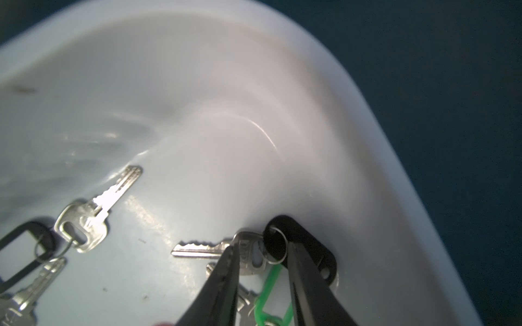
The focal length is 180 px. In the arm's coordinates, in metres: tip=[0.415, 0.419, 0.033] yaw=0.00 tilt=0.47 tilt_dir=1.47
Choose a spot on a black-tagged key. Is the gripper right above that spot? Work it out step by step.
Black-tagged key: at (296, 233)
Going straight down, the gripper lands at: (269, 258)
Gap right in the picture ≈ 0.014 m
Gap up in the picture ≈ 0.013 m
Picture right, in the arm's axes = (cos(yaw), sin(yaw)) = (cos(0.00), sin(0.00)) = (1.000, 0.000)
Picture up, in the arm's axes = (-sin(yaw), cos(yaw)) = (0.000, 1.000)
Move = gap right · picture right + gap up · picture up = 0.014 · (1.000, 0.000) + 0.013 · (0.000, 1.000) = (0.014, 0.013) m
Target = tip + move = (0.415, 0.419) + (0.014, 0.013) = (0.429, 0.432) m
Length of the move = √(0.014² + 0.013²) = 0.019 m
Lined up (within 0.02 m)? 0.019 < 0.02, so yes
